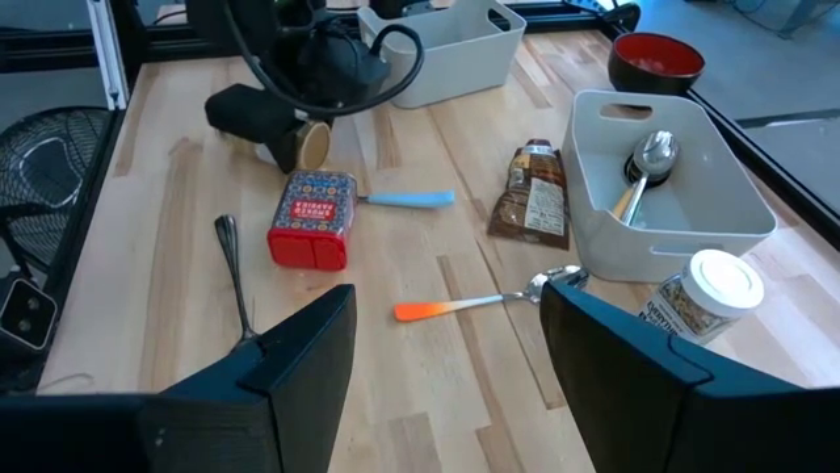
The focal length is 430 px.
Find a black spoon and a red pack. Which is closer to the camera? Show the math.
Black spoon: at (226, 224), depth ≈ 41.2 cm
Red pack: at (313, 217), depth ≈ 36.8 cm
Depths: 36.8 < 41.2
Answer: red pack
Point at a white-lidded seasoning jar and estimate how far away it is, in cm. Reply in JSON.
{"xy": [706, 296], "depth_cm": 26.4}
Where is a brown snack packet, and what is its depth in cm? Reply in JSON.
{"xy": [529, 218], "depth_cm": 43.4}
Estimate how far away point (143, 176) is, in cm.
45.2
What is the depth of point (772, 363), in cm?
34.9
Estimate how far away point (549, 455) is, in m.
0.297
